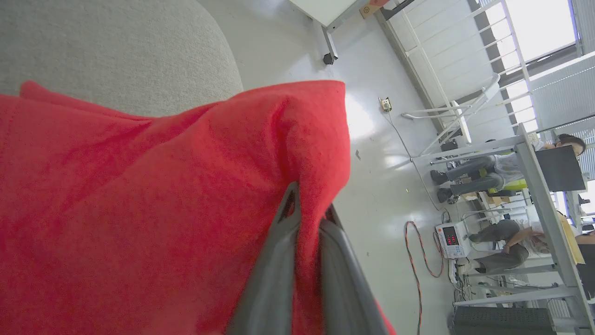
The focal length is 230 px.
Prompt: Is the camera more than 0.1 m away from pixel (x=110, y=67)? True or false?
Response: True

Prompt: Is the camera more than 3.9 m away from pixel (x=386, y=142)? True or false?
Response: False

Prompt: Is the camera more than 0.6 m away from pixel (x=366, y=239)? True or false?
Response: True

Prompt: Is the camera more than 1 m away from pixel (x=461, y=27)? True or false?
Response: True

Prompt: Is the camera more than 0.9 m away from pixel (x=519, y=258)? True or false?
Response: True

Prompt: Is the camera more than 4 m away from pixel (x=453, y=283)? True or false?
Response: False

Prompt: For this image, determine the depth of pixel (x=297, y=39). [m]
Response: Pixel (x=297, y=39) sits about 1.25 m away.

Prompt: For the log: distance between pixel (x=519, y=258) and pixel (x=453, y=283) in m?
Response: Roughly 0.86 m.

